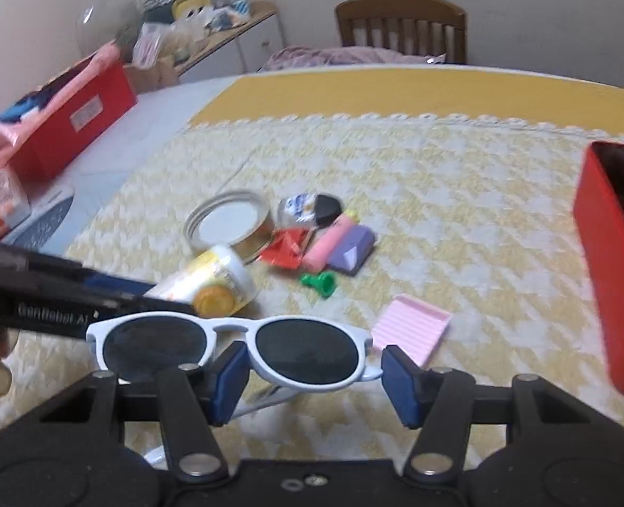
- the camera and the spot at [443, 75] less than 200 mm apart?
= no
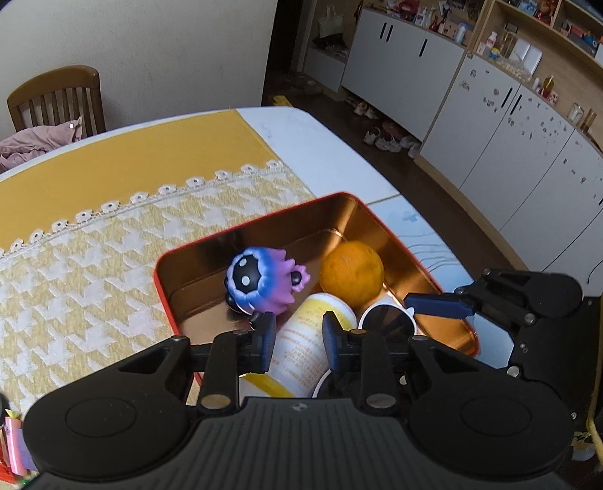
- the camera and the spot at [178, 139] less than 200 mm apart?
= no
